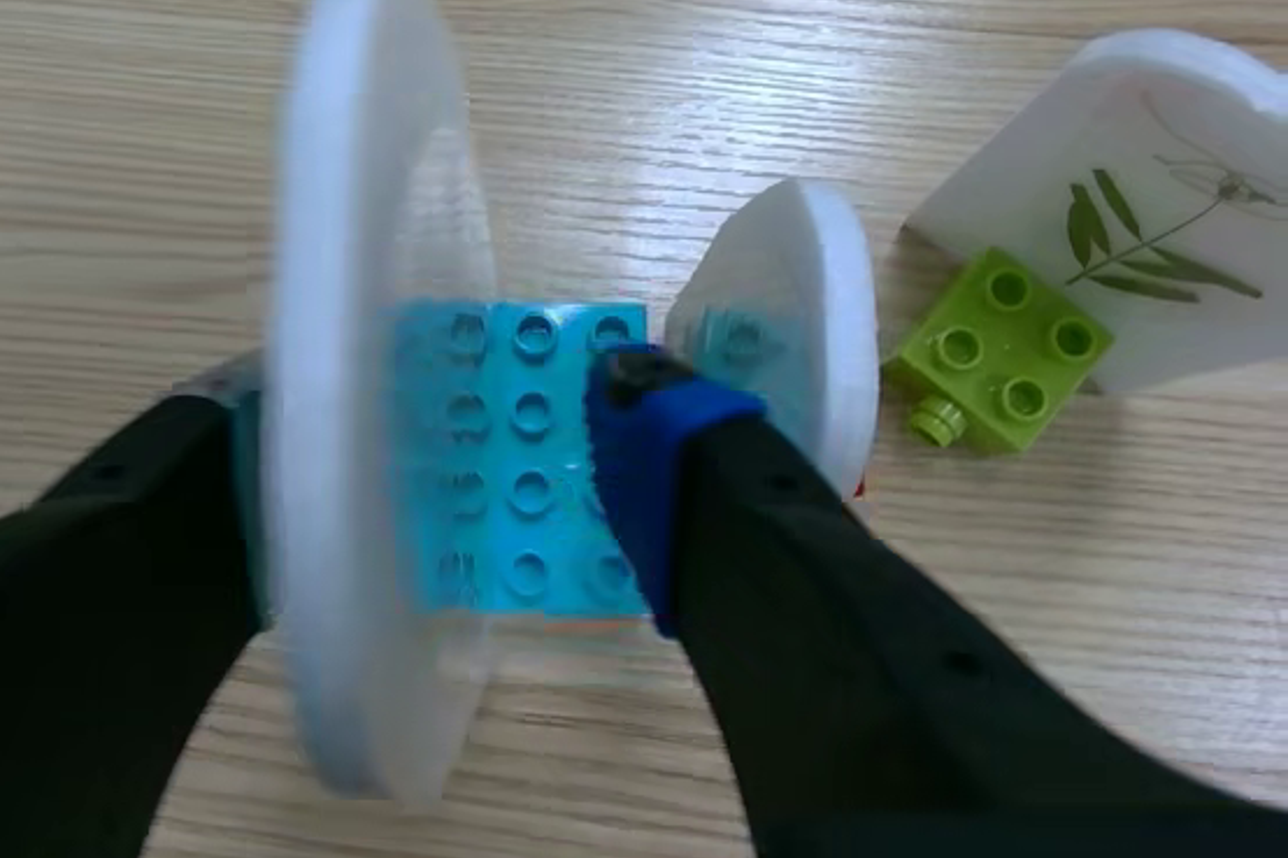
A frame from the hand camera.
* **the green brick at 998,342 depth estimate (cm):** 19
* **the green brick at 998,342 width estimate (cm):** 3
